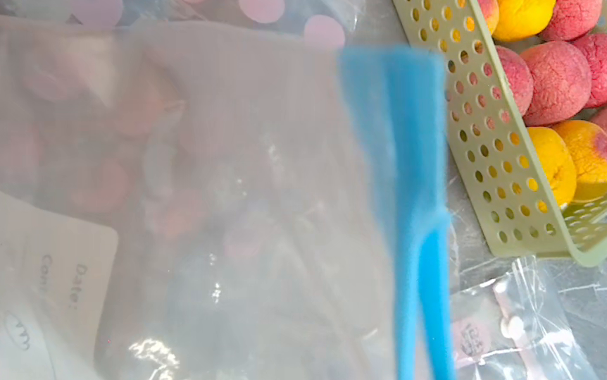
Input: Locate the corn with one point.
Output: I can't find the corn in this picture.
